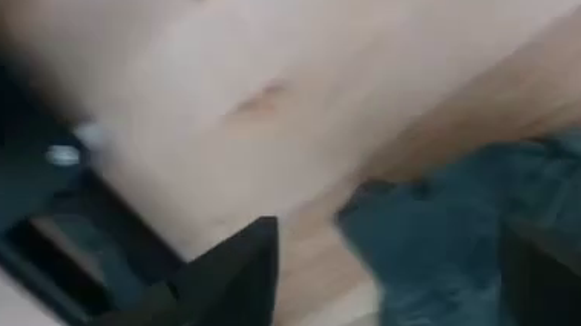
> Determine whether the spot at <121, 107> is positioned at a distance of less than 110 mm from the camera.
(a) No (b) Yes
a
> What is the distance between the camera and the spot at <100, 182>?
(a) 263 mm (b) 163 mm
a
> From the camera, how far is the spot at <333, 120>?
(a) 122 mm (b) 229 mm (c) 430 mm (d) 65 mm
b
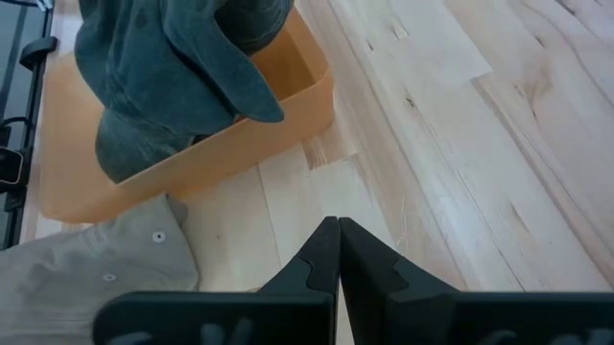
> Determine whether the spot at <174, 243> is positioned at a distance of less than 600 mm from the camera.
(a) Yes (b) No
a
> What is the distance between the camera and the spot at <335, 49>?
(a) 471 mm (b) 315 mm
b
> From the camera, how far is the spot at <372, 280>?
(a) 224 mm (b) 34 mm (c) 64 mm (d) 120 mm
c
